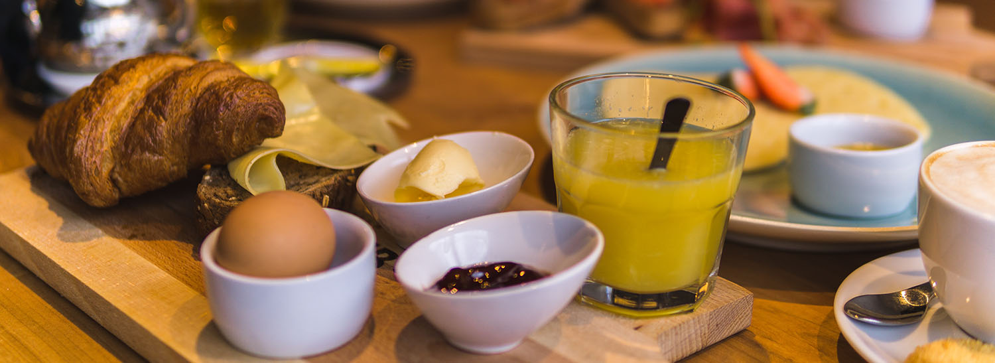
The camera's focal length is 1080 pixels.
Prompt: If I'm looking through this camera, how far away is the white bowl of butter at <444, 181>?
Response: Approx. 0.441 m

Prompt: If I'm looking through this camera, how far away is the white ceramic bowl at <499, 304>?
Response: Approx. 0.369 m

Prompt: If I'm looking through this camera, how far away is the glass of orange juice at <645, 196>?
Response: Approx. 0.397 m

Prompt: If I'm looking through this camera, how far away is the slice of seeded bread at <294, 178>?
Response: Approx. 0.490 m

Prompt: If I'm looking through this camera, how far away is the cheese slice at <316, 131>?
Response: Approx. 0.518 m

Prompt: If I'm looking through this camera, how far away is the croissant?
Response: Approx. 0.464 m

